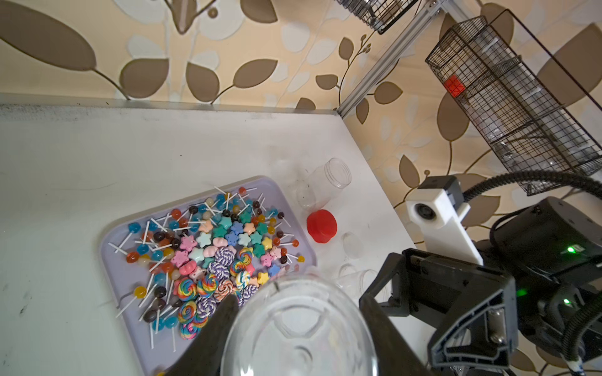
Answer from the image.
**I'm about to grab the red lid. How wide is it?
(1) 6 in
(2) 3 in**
(2)

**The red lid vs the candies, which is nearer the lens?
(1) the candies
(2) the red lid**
(1)

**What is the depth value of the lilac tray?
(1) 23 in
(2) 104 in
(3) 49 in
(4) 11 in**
(4)

